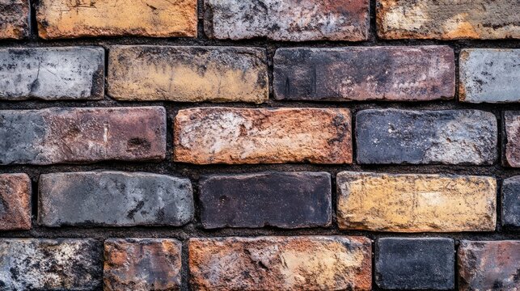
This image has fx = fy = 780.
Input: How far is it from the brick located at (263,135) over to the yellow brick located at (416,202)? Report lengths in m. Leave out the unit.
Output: 0.203
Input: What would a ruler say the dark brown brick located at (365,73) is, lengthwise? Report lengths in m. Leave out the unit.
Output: 0.217
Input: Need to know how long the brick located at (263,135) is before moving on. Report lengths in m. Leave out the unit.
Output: 0.212
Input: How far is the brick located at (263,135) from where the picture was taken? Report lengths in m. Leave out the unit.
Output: 0.937
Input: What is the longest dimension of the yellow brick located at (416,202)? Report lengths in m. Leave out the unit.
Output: 0.190
